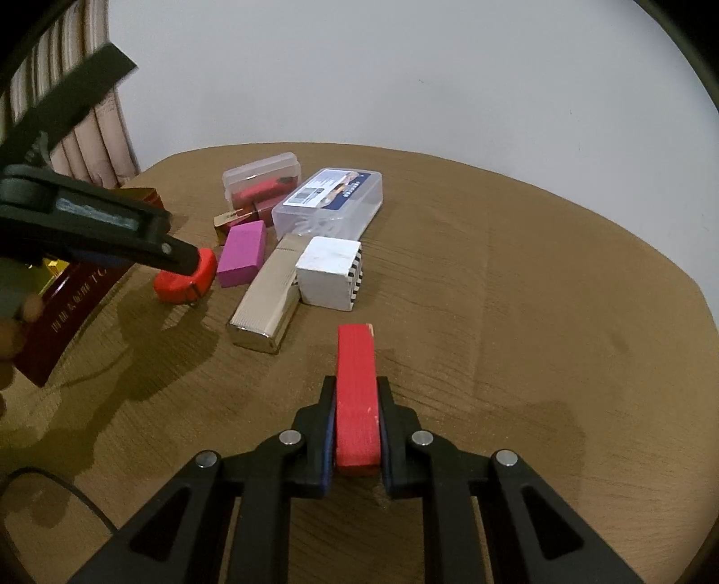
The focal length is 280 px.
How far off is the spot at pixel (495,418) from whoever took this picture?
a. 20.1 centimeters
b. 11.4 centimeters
b.
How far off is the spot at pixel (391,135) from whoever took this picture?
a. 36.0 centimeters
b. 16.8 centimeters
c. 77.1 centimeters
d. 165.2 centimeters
a.
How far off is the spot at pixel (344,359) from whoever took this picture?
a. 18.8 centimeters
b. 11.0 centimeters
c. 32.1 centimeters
b.
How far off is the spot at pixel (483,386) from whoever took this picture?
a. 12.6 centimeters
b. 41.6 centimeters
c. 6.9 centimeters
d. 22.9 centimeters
a.
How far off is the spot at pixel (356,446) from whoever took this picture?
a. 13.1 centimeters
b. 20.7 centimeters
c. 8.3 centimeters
c.
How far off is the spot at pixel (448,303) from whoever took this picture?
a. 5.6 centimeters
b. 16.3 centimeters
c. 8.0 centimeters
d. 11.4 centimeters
b.
